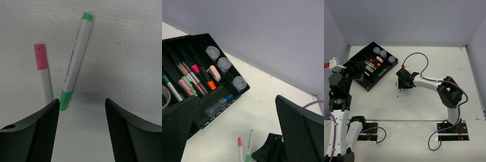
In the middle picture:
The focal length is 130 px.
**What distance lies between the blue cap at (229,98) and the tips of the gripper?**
37.0 cm

